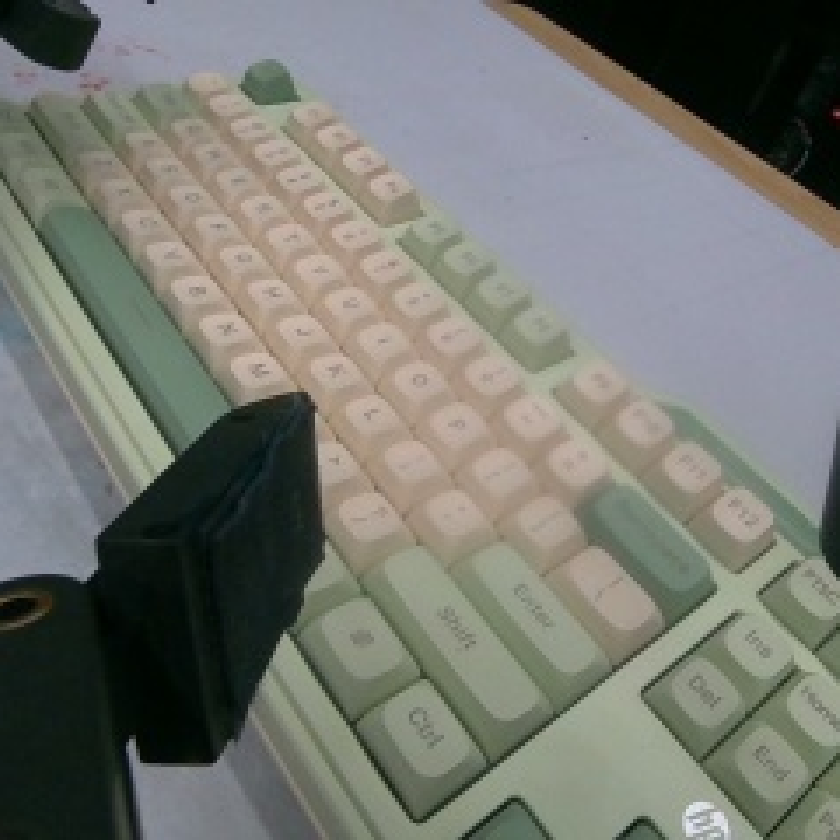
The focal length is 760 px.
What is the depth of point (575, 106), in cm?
48.1
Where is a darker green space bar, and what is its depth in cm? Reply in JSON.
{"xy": [176, 390], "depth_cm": 19.8}
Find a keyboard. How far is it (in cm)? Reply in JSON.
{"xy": [582, 659], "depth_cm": 16.9}
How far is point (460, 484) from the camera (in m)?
0.20
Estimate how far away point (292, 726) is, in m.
0.15
